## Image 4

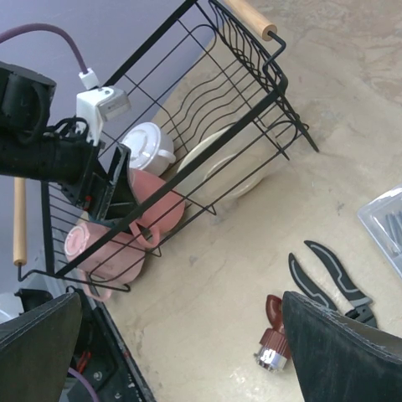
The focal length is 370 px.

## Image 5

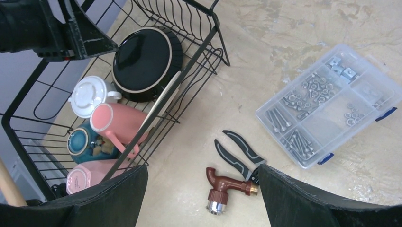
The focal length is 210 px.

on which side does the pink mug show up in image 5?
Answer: left
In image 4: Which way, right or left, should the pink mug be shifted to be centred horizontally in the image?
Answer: right
